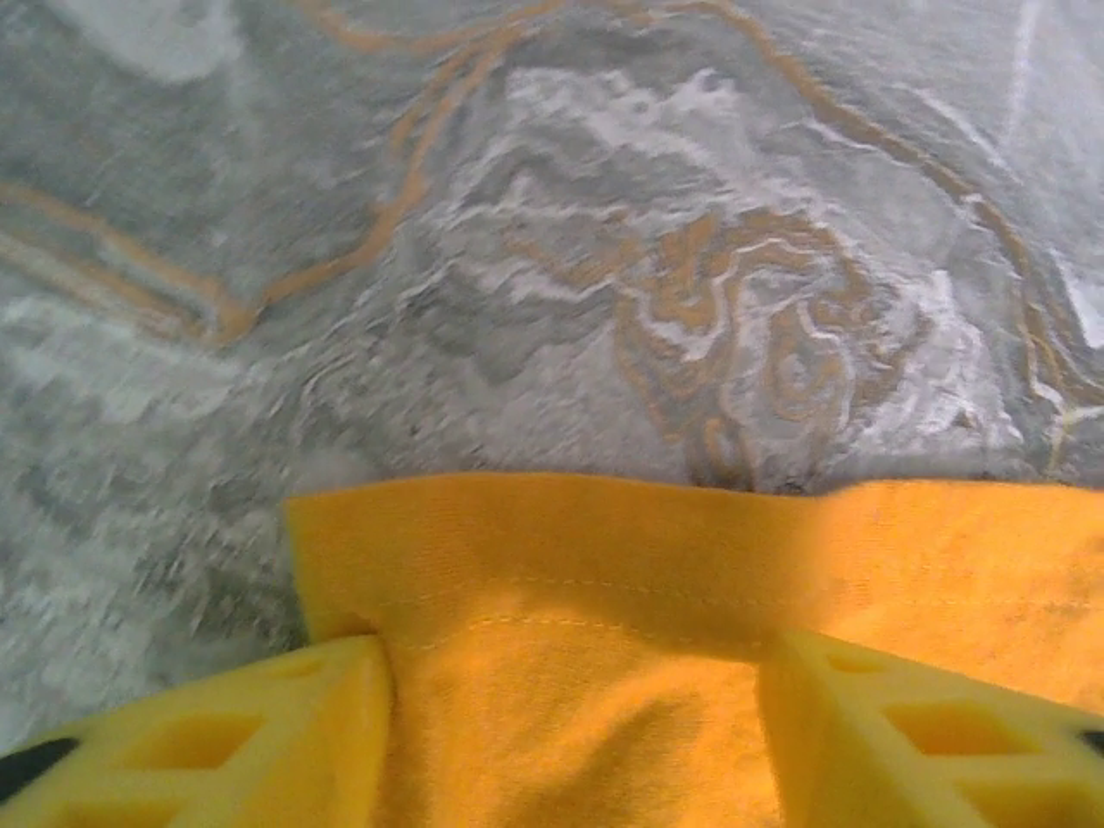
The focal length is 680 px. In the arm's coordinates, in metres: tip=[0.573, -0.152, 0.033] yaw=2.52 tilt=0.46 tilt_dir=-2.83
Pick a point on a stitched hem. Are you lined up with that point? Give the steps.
Stitched hem: pixel (570, 552)
Spot straight below the gripper: (559, 653)
Offset right in the image ≈ 0.001 m
Offset up in the image ≈ 0.016 m
Image right, in the arm's axes = (cos(yaw), sin(yaw)) = (cos(2.52), sin(2.52)) = (-0.813, 0.582)
Image up, in the arm's axes = (-sin(yaw), cos(yaw)) = (-0.582, -0.813)
Move = offset right · image right + offset up · image up = 0.001 · (-0.813, 0.582) + 0.016 · (-0.582, -0.813) = (-0.010, -0.012) m
New position = tip + move = (0.573, -0.152) + (-0.010, -0.012) = (0.563, -0.164) m
Length of the move = √((-0.010)² + (-0.012)²) = 0.016 m
Lined up (within 0.02 m)? 0.016 < 0.02, so yes
